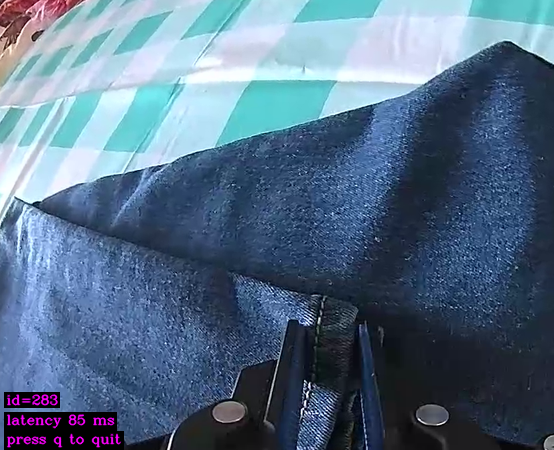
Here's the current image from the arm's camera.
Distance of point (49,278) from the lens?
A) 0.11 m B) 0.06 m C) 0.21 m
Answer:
C
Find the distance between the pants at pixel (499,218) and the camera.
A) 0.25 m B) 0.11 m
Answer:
B
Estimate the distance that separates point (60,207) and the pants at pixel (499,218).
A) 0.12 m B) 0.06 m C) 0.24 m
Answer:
C
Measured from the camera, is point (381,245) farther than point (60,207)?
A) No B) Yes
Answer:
A
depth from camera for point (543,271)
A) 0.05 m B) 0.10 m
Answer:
B
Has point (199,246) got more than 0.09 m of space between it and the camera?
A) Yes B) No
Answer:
A
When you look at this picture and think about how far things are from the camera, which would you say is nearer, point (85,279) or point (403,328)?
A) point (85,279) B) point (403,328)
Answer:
B
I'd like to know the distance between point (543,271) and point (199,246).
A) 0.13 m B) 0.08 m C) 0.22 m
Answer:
A
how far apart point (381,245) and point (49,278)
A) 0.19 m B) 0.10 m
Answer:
A
